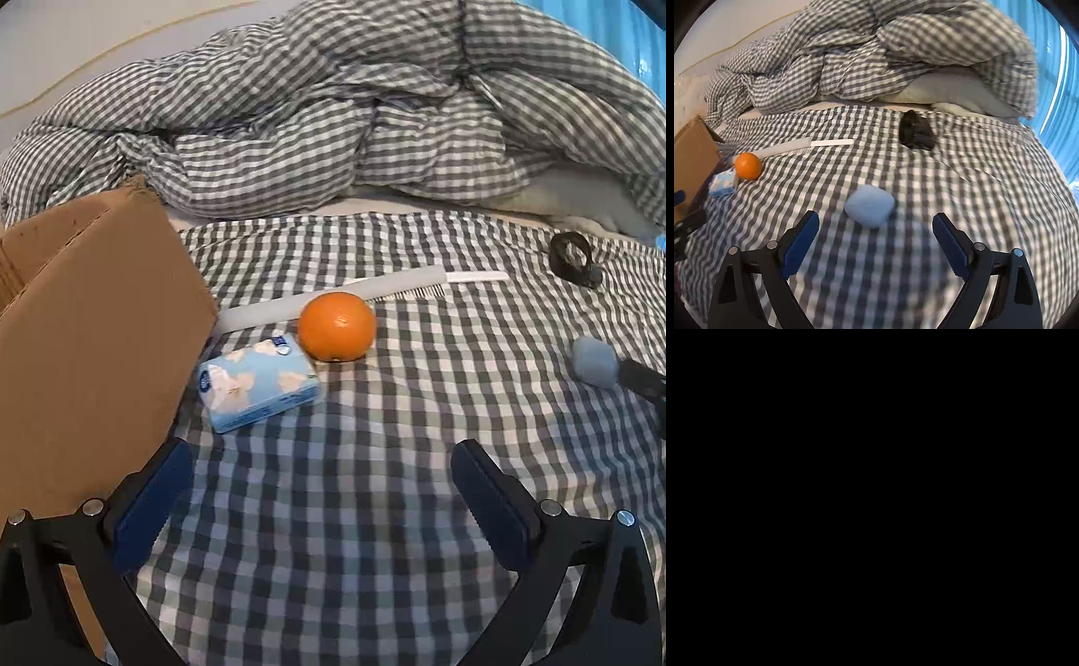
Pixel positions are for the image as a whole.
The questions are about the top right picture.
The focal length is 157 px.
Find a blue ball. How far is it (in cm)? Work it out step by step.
Pixel: (869, 205)
Opposite edges: (858, 223), (880, 188)
Apparent span = sqrt((880 - 858)^2 + (223 - 188)^2) = 41 px
Real span: about 4.6 cm
Distance from the camera = focal length * real span / apparent span = 157 * 4.6 / 41 = 17.6 cm
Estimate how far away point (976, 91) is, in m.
0.249
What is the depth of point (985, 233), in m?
0.137
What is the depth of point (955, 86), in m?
0.264
